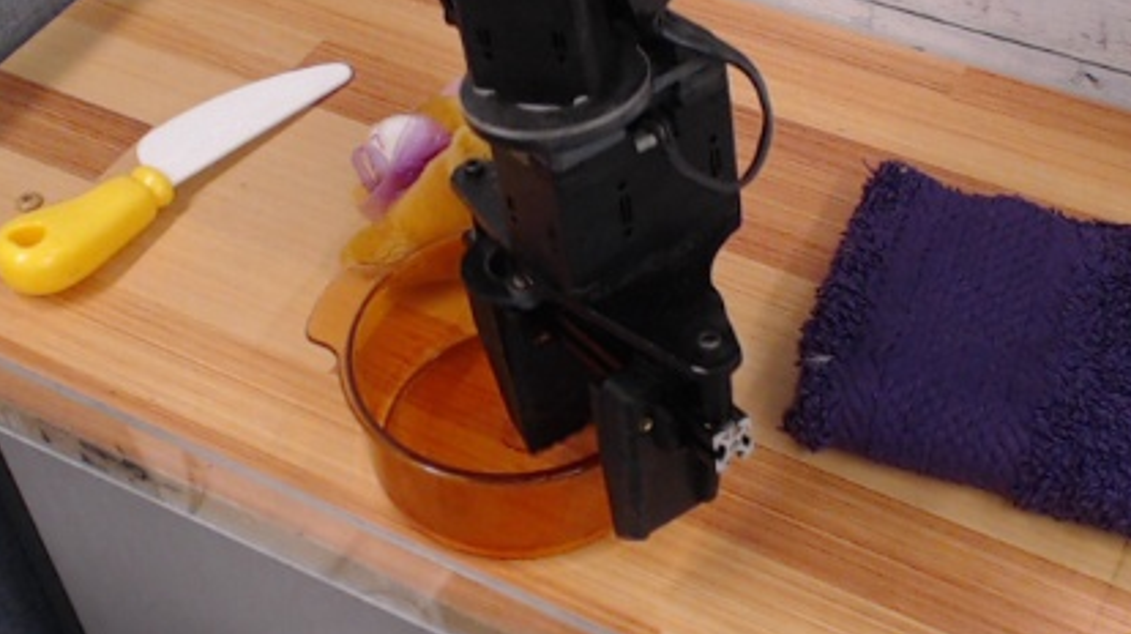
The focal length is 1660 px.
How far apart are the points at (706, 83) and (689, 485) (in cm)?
9.7
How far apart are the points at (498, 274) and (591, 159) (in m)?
0.061
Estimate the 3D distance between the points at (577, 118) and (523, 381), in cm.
9.8
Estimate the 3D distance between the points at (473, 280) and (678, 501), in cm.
7.1
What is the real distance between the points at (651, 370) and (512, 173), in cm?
5.1
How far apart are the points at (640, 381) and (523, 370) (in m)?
0.058
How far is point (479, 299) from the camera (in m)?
0.393
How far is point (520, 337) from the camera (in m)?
0.398
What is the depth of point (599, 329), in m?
0.375
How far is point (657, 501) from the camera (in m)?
0.372
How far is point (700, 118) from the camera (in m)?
0.353
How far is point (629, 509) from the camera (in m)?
0.376
